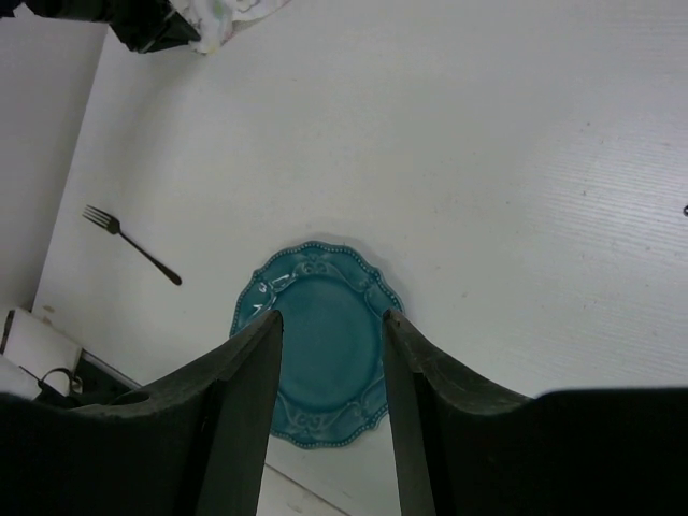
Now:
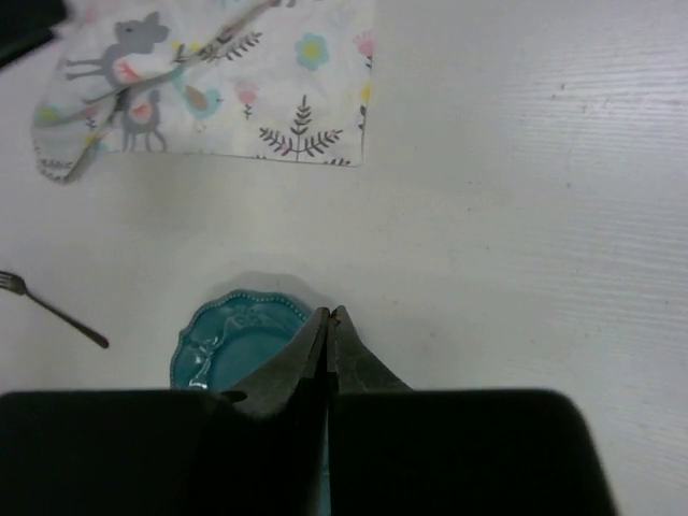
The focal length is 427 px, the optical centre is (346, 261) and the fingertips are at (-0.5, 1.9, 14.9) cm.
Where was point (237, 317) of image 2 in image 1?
[306, 264]
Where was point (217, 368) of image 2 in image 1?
[278, 306]
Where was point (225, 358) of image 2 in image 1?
[288, 299]
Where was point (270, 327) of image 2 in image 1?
[333, 276]
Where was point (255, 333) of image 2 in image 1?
[318, 280]
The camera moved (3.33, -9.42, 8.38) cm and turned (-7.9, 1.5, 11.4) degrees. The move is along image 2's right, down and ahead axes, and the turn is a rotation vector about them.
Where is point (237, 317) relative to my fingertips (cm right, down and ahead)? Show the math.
Same point in image 1: (306, 264)
Lens distortion: small
With the camera's turn undone = (306, 264) rotated by (7.9, -1.5, -11.4) degrees = (290, 214)
Disparity in y = 214 − 317 = -103 px
Pixels from centre = 214 − 261 = -47 px
Depth = (focal length × move down − pixels from centre × move ahead) ÷ disparity = (427 × (-9.42) − (-47) × 8.38) ÷ (-103) = (-4022.34 − (-393.86)) ÷ (-103) = -3628.48 ÷ (-103) = 35.2 cm
Right of the camera = (x − centre x) × depth ÷ focal length = (237 − 346) × 35.2 ÷ 427 = -9.0 cm
Down from the camera = (y − centre y) × depth ÷ focal length = (317 − 261) × 35.2 ÷ 427 = 4.6 cm
From the fingertips = (right, down, depth) − fingertips = (-9.0, 4.6, 35.2) − (-0.5, 1.9, 14.9) = (-8.5, 2.7, 20.3) cm
Is that point where the fingertips would close? no
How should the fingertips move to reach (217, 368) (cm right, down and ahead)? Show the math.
Same point in image 1: (278, 306)
Lens distortion: small
With the camera's turn undone = (278, 306) rotated by (7.9, -1.5, -11.4) degrees = (271, 261)
Disparity in y = 261 − 368 = -107 px
Pixels from centre = 261 − 261 = 0 px
Depth = (focal length × move down − pixels from centre × move ahead) ÷ disparity = (427 × (-9.42) − 0 × 8.38) ÷ (-107) = (-4022.34 − 0) ÷ (-107) = -4022.34 ÷ (-107) = 37.6 cm
Right of the camera = (x − centre x) × depth ÷ focal length = (217 − 346) × 37.6 ÷ 427 = -11.4 cm
Down from the camera = (y − centre y) × depth ÷ focal length = (368 − 261) × 37.6 ÷ 427 = 9.4 cm
From the fingertips = (right, down, depth) − fingertips = (-11.4, 9.4, 37.6) − (-0.5, 1.9, 14.9) = (-10.9, 7.5, 22.7) cm
Is that point where the fingertips would close? no
